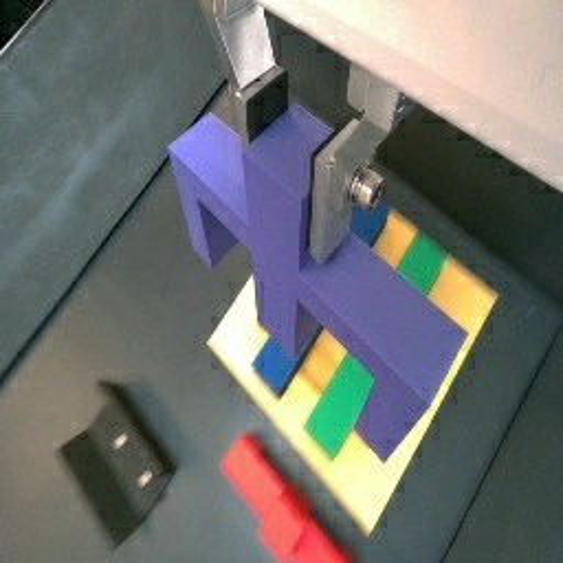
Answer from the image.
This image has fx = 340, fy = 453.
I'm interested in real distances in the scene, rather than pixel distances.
**What's the as-the-crow-flies distance from the point at [326, 159] to the point at [69, 240]?**
about 50.1 centimetres

**In this picture, how far from the camera is the point at [438, 352]?**
about 13.1 centimetres

**Length of the straight line joining the point at [341, 445] and the point at [531, 445]?**
about 20.4 centimetres

**I want to know how far the point at [531, 445] is from the camera.**
about 35.6 centimetres

**how far past the point at [341, 445] is the point at [104, 436], depth-wise**
about 11.2 centimetres

**Checking: how far is the point at [104, 436] from the point at [438, 352]?**
about 44.3 centimetres

**What's the range from the camera to the point at [69, 240]?**
about 49.8 centimetres

